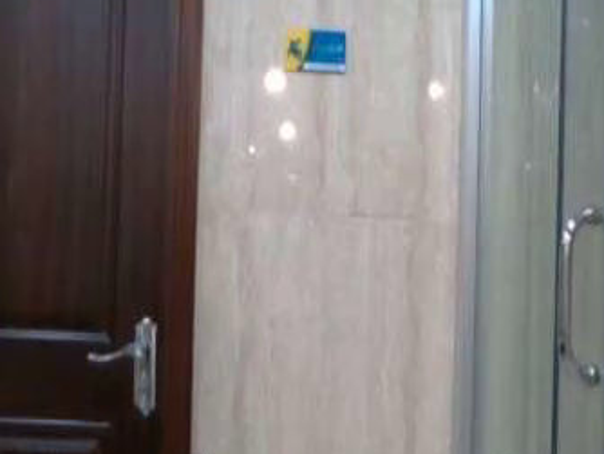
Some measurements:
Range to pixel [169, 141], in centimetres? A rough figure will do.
Roughly 113 centimetres.
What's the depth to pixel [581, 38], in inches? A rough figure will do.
Depth: 31 inches.
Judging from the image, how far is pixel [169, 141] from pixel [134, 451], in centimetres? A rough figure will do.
~47 centimetres
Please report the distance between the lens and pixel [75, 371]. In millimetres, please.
Pixel [75, 371] sits about 1204 millimetres away.
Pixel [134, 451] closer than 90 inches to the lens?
Yes.
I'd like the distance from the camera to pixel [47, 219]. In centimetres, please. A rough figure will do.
Somewhere near 123 centimetres.
